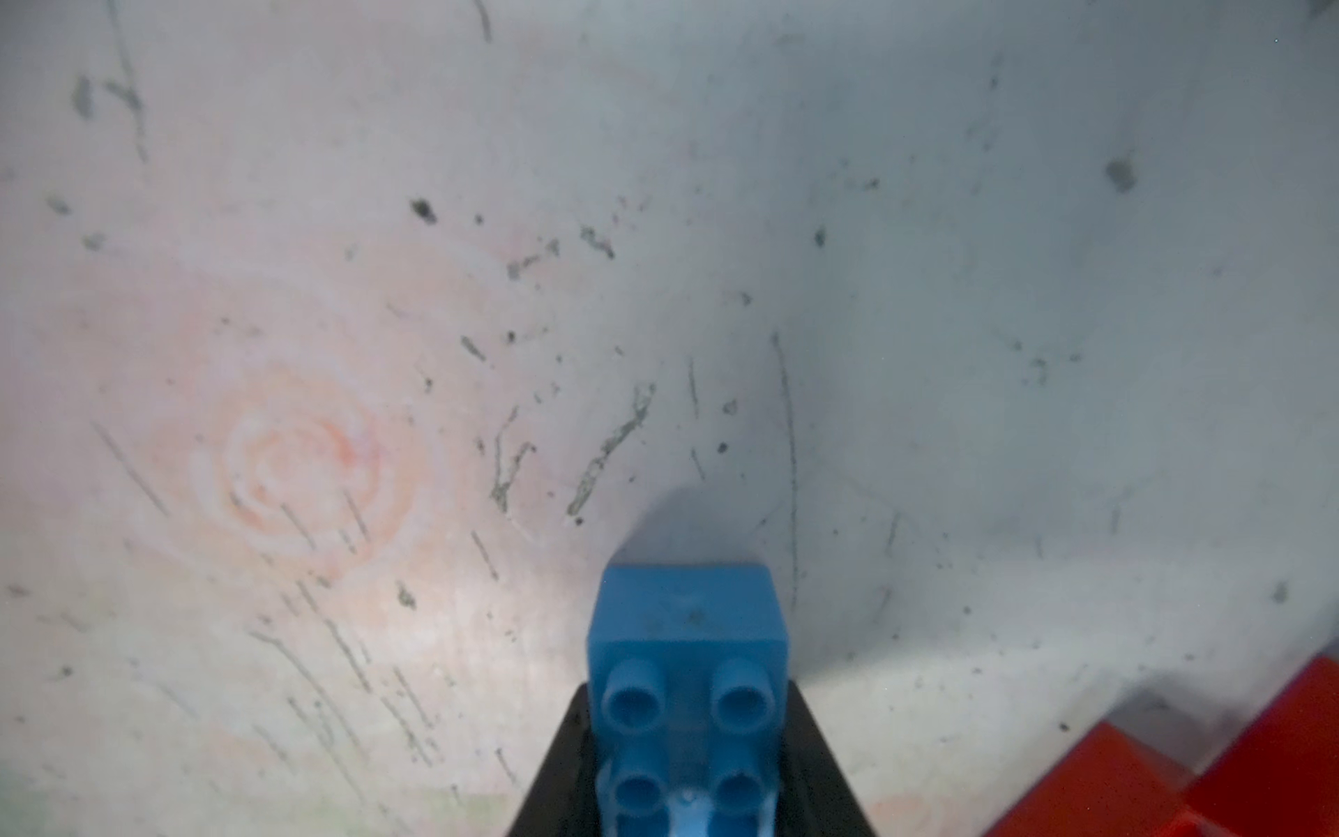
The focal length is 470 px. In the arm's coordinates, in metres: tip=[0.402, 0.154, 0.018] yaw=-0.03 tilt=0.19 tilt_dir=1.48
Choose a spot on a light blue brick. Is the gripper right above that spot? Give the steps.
Light blue brick: pixel (690, 646)
Where the gripper would land: (679, 700)
Gap right in the picture ≈ 0.002 m
Gap up in the picture ≈ 0.025 m
Picture right, in the arm's axes = (cos(yaw), sin(yaw)) = (cos(-0.03), sin(-0.03)) = (1.000, -0.030)
Picture up, in the arm's axes = (-sin(yaw), cos(yaw)) = (0.030, 1.000)
Move = gap right · picture right + gap up · picture up = 0.002 · (1.000, -0.030) + 0.025 · (0.030, 1.000) = (0.003, 0.025) m
New position = tip + move = (0.402, 0.154) + (0.003, 0.025) = (0.405, 0.179) m
Length of the move = √(0.003² + 0.025²) = 0.025 m
Lined up (within 0.02 m)? 0.025 ≥ 0.02, so no
